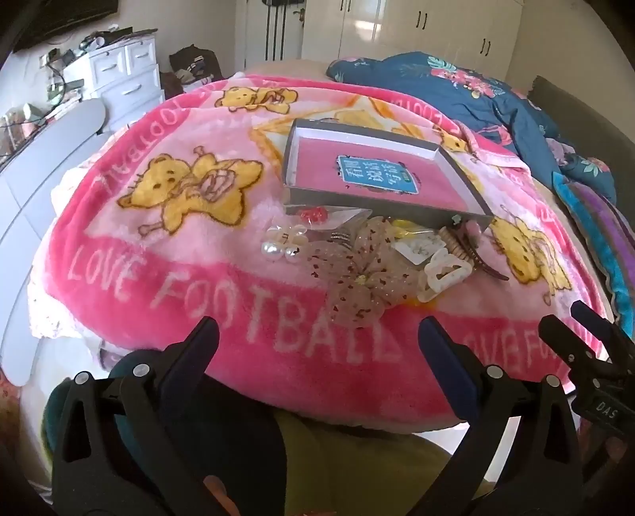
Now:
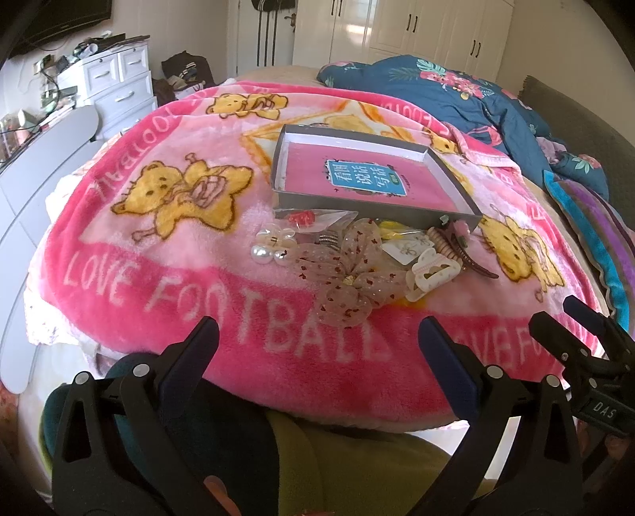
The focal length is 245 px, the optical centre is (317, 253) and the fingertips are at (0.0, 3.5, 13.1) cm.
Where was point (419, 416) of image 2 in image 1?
[427, 417]
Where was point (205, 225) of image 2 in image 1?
[214, 220]
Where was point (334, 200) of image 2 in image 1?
[346, 197]
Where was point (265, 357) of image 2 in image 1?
[275, 357]
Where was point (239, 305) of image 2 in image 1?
[249, 303]
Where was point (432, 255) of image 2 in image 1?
[444, 256]
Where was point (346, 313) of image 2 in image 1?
[358, 314]
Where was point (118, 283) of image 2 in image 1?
[123, 279]
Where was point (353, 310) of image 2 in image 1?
[366, 311]
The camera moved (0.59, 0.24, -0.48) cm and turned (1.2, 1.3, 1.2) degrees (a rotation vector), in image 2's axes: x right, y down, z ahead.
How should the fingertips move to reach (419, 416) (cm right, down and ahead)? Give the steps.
Same point in image 1: (427, 417)
Lens distortion: too large to triangulate
Depth ≈ 17.8 cm
Right of the camera ≈ 9.6 cm
Down from the camera ≈ 15.4 cm
Offset = (right, down, depth) - fingertips = (9.6, 15.4, 17.8) - (0.0, 3.5, 13.1) = (9.6, 11.9, 4.7) cm
If I closed now, would that point be between the fingertips? no
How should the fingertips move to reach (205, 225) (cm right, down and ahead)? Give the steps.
Same point in image 1: (214, 220)
Lens distortion: small
With the camera's turn undone = (214, 220) rotated by (-1.2, -1.3, -1.2) degrees = (207, 227)
Parallax in x = 207 - 205 = 2 px, too small to triangulate
Depth ≈ 25.7 cm
Right of the camera ≈ -12.7 cm
Down from the camera ≈ -3.1 cm
Offset = (right, down, depth) - fingertips = (-12.7, -3.1, 25.7) - (0.0, 3.5, 13.1) = (-12.7, -6.6, 12.6) cm
If I closed now, would that point be between the fingertips? no
